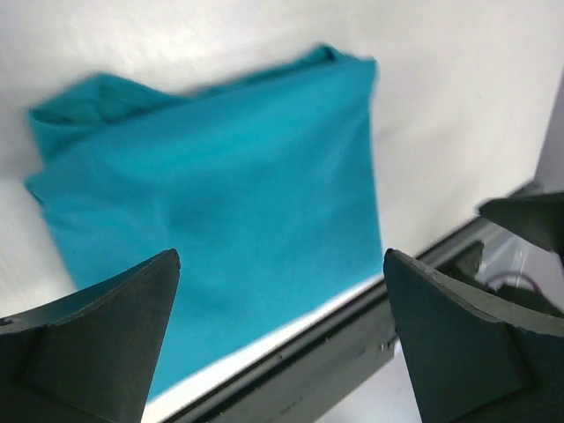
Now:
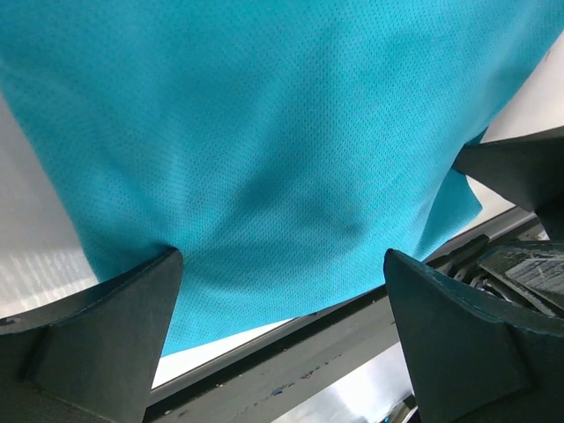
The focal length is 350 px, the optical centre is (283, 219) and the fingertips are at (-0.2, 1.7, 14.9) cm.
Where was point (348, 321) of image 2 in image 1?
[311, 357]
